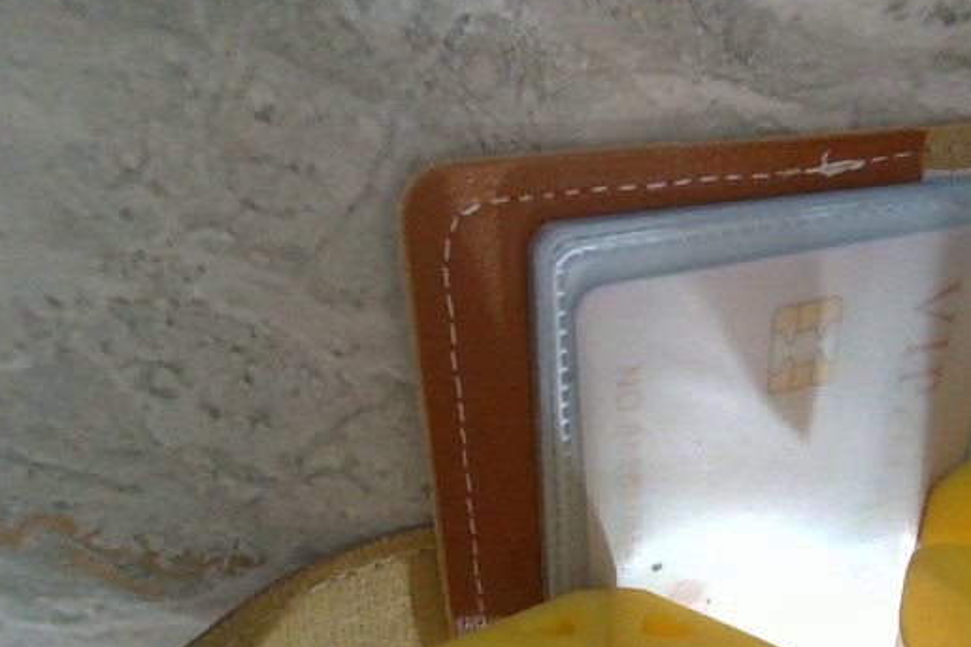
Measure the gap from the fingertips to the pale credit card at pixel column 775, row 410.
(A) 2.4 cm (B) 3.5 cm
B
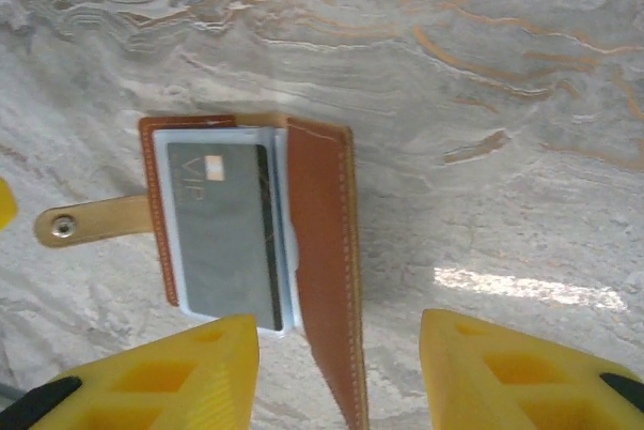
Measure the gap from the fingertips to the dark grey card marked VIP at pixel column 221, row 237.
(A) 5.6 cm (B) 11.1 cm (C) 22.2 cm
B
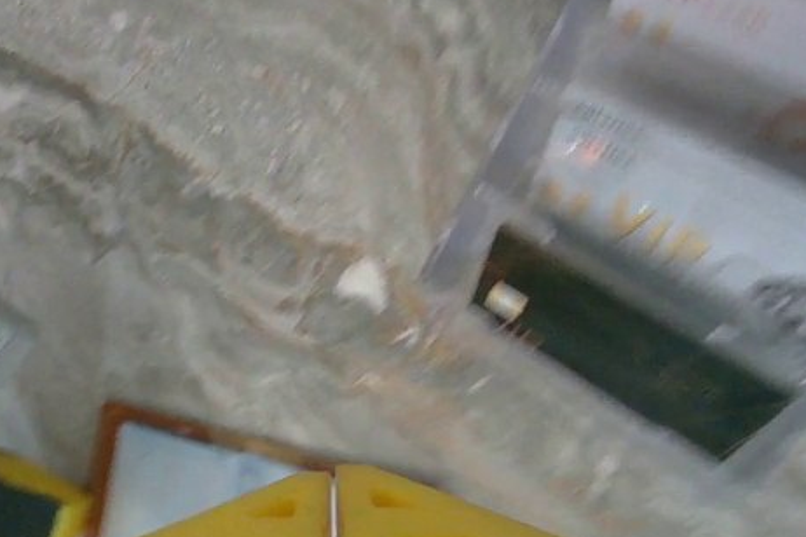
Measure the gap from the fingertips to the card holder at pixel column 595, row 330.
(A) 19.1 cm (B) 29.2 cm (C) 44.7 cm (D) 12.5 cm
D
